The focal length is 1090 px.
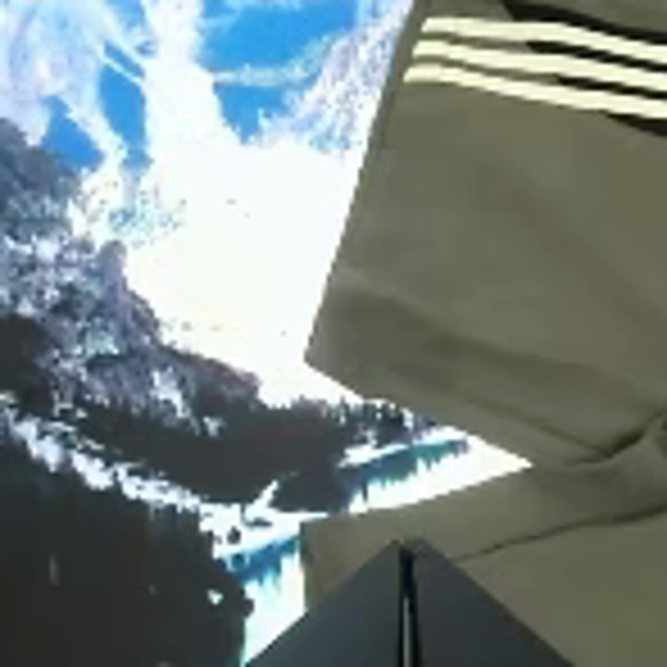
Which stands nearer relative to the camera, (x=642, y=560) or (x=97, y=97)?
(x=642, y=560)

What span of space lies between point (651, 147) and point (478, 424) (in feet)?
0.560

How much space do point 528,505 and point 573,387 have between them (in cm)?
6.0

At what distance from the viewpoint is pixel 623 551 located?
0.482 meters

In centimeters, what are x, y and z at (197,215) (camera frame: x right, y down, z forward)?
(-7.9, -6.8, 64.0)

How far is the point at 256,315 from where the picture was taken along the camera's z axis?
1.995ft

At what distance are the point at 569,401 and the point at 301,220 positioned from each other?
198mm

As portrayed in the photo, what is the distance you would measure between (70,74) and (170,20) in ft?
0.233

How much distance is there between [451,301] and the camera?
546 mm

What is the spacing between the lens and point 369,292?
1.851ft

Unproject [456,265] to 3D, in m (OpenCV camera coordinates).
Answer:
(0.062, -0.035, 0.557)

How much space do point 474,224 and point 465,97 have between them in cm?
7.8

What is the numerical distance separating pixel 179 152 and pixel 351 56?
4.60 inches

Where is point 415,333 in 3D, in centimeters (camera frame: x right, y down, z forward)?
(4.1, 0.0, 54.8)

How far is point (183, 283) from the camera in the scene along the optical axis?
2.052 feet

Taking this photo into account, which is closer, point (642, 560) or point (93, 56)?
point (642, 560)

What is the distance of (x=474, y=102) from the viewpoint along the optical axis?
0.593 meters

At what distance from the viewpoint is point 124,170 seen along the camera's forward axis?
65.8 cm

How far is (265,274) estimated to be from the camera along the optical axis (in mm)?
616

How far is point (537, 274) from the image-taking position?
1.777 ft
